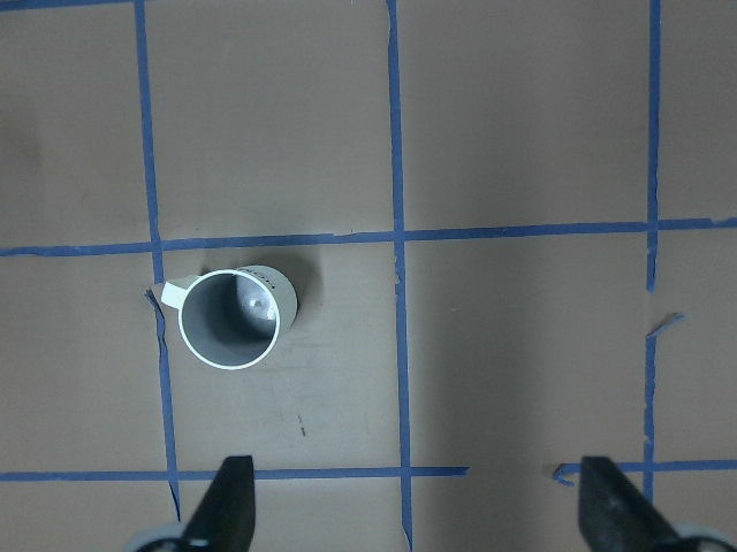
How far does the cup at (x=236, y=311) sit to either side of the jaws?
A: left by 0.150 meters
B: right by 0.150 meters
A

How far forward is the cup at (x=236, y=311), measured from the fingertips along where the gripper points?
A: 0.067 meters
B: 0.119 meters
C: 0.210 meters
D: 0.373 meters
D

